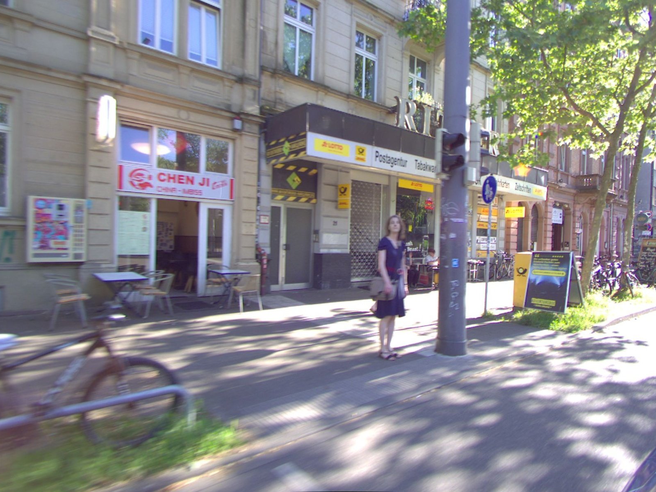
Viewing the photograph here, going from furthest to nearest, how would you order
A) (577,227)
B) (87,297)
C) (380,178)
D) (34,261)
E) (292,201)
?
(577,227) → (380,178) → (292,201) → (34,261) → (87,297)

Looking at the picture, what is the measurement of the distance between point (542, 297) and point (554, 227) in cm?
1363

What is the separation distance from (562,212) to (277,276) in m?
18.0

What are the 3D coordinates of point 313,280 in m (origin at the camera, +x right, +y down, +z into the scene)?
(-0.39, 0.92, 11.46)

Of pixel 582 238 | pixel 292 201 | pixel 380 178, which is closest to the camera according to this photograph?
pixel 292 201

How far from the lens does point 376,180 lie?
41.1 feet

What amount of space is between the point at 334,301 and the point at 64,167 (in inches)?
233

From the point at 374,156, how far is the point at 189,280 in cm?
539

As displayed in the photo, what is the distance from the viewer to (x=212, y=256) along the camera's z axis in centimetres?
1015

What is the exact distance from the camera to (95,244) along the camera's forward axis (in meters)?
7.82

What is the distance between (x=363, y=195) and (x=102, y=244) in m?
8.25

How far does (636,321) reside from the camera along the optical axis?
799cm

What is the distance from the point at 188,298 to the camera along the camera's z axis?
9.15 metres

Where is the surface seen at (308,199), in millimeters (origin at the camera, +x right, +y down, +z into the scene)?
(-528, -1213, 11146)

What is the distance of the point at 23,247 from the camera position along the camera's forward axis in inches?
290

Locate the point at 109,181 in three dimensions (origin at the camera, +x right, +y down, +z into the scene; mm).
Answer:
(-4158, -1197, 7947)

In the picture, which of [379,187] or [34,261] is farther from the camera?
[379,187]

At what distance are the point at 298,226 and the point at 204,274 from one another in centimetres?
288

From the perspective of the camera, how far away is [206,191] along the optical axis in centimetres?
925

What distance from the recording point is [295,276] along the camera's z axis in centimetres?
1114

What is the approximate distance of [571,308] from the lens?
8.14 m

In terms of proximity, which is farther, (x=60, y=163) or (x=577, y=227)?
(x=577, y=227)

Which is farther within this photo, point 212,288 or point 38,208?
point 212,288
